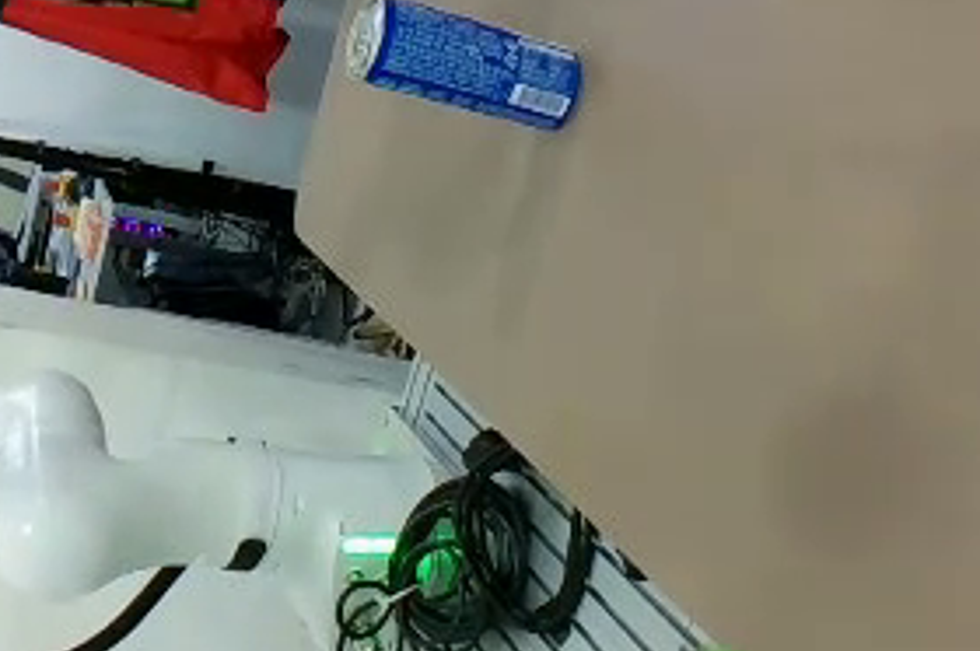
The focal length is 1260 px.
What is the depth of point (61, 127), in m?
2.800
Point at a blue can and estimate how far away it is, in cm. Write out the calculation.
Pixel: (418, 50)
Endpoints: (353, 32), (579, 92)
Span in pixels = sqrt((579 - 353)^2 + (92 - 32)^2) = 234 px
True span: about 13.9 cm
Distance = focal length * true span / span in pixels = 1260 * 13.9 / 234 = 74.8 cm
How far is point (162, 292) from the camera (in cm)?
397.2
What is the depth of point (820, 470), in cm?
49.3
